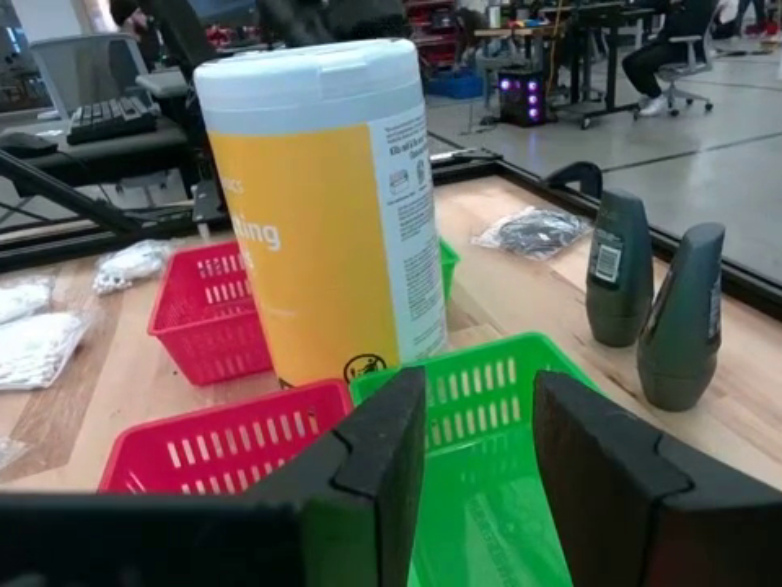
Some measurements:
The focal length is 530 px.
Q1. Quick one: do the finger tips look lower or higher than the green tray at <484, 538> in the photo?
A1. higher

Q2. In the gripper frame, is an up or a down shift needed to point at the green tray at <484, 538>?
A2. down

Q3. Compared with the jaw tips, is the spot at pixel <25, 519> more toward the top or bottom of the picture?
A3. bottom

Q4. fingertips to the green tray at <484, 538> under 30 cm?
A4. yes

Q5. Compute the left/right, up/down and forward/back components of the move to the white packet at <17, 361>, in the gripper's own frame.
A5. left by 33.3 cm; down by 13.5 cm; forward by 26.7 cm

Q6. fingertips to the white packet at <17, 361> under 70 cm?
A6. yes

